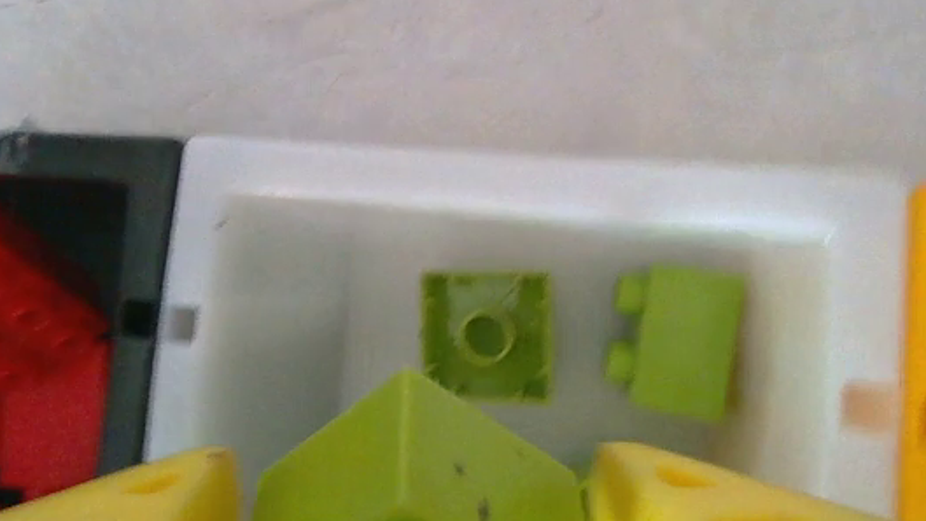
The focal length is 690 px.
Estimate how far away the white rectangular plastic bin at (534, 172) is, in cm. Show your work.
Physical size ~ 12.0 cm
Edges: (161, 318), (899, 355)
Size in the image = sqrt((899 - 161)**2 + (355 - 318)**2) = 739 px
Depth = focal length * physical size / size in the image = 690 * 12.0 / 739 = 11.2 cm
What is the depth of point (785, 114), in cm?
17.8
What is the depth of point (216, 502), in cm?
8.2
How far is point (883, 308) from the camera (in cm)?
10.0
